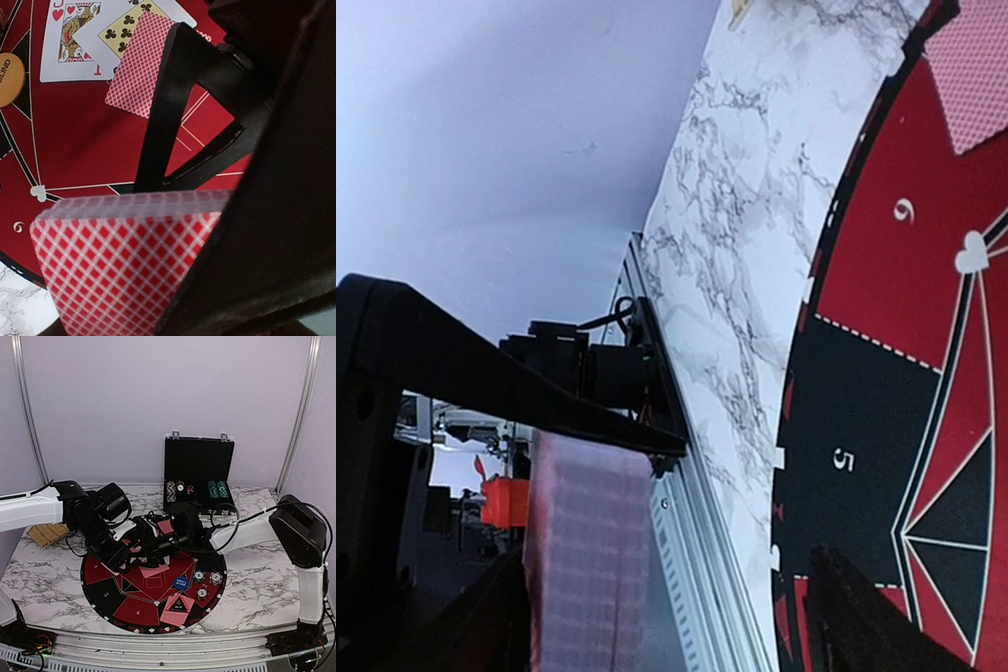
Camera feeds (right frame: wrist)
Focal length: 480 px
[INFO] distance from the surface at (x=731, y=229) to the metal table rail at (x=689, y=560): 259 mm.
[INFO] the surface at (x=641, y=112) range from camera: 507 mm.
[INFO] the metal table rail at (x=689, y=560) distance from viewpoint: 357 mm.
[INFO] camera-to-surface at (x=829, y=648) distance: 80 mm.
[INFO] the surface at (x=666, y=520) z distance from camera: 411 mm.
